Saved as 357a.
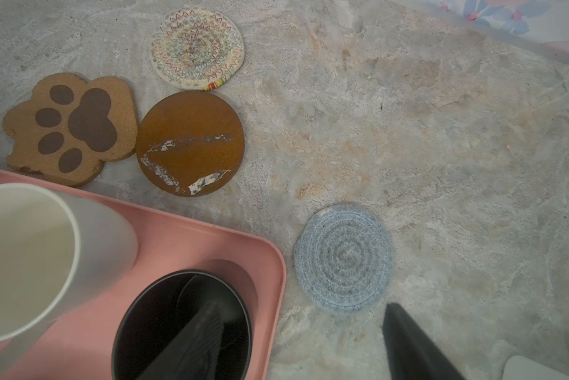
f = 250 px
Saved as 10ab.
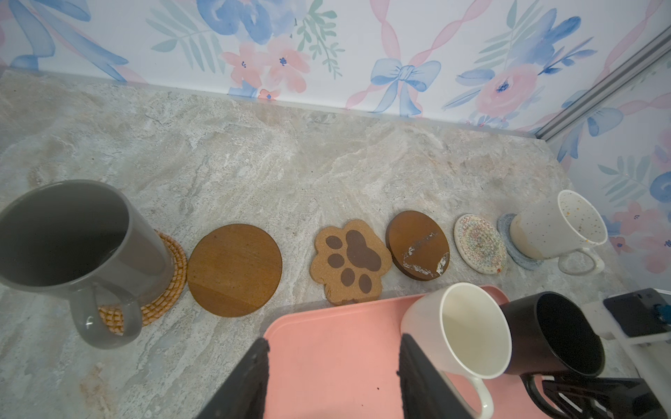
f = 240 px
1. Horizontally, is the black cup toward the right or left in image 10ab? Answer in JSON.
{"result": "right"}
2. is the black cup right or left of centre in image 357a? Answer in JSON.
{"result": "left"}
